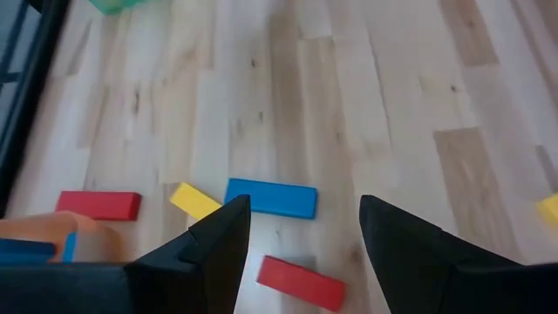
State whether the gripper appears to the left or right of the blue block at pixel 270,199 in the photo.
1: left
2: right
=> 2
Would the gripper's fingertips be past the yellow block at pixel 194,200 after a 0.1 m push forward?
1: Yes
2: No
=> 2
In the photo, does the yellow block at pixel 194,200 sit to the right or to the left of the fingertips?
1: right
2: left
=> 2
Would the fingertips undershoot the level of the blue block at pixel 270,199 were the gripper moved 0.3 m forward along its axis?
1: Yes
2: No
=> 2
